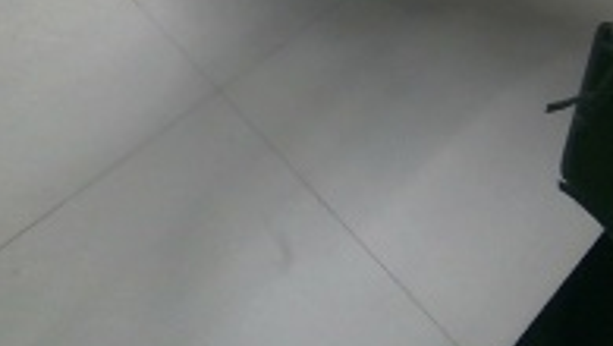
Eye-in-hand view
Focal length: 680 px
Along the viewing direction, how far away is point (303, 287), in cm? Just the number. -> 18.9
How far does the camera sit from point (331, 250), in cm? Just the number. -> 19.6
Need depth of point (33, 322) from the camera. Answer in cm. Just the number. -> 16.2
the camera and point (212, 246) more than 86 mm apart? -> yes
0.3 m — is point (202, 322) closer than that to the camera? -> yes
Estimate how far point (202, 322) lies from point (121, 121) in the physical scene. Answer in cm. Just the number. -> 6.0
